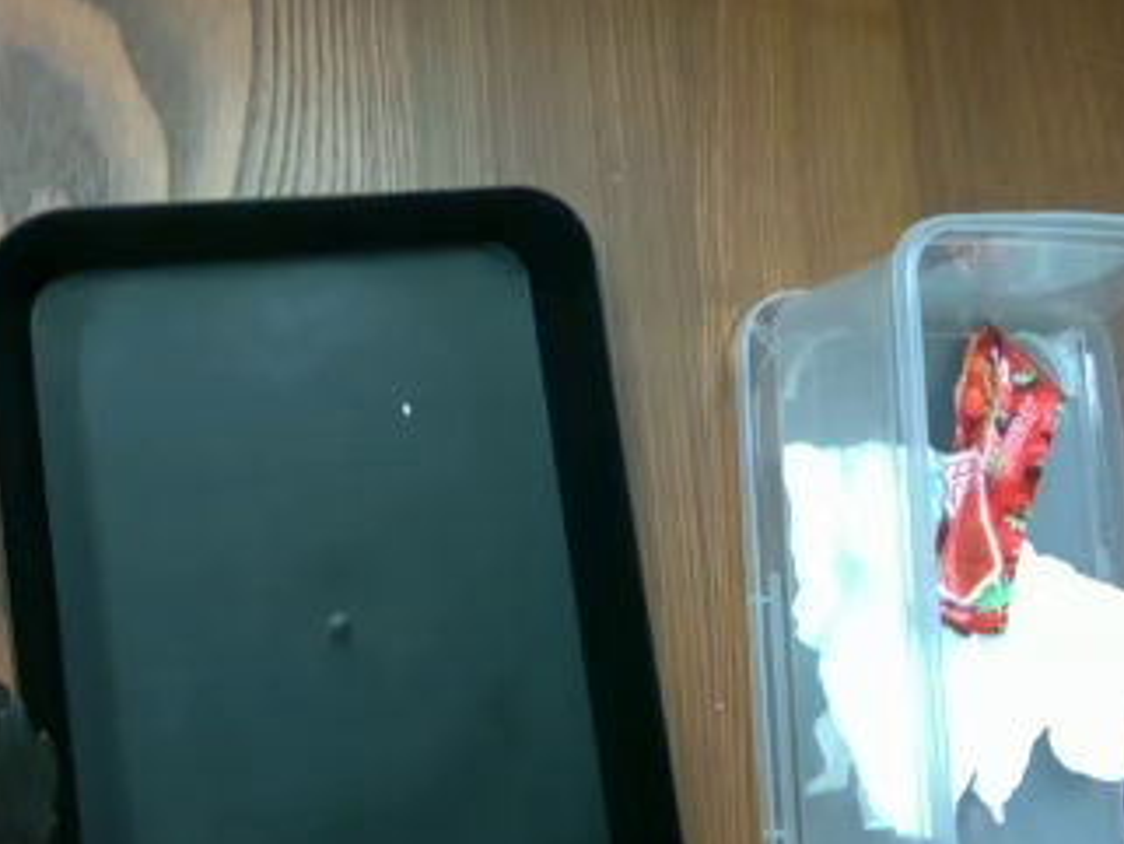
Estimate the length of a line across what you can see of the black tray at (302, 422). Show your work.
True span ≈ 19.8 cm
Edge pixels: (16, 626), (636, 560)
Apparent span = √((636 − 16)² + (626 − 560)²) = 624 px
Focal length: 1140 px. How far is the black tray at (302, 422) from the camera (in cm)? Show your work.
Distance = focal length × true span ÷ apparent span = 1140 × 19.8 ÷ 624 = 36.2 cm
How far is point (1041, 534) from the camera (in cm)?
48.6
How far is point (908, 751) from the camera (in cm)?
36.1
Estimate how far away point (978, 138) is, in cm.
50.5
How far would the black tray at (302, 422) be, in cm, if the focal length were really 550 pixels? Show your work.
Distance = focal length × true span ÷ apparent span = 550 × 19.8 ÷ 624 = 17.5 cm
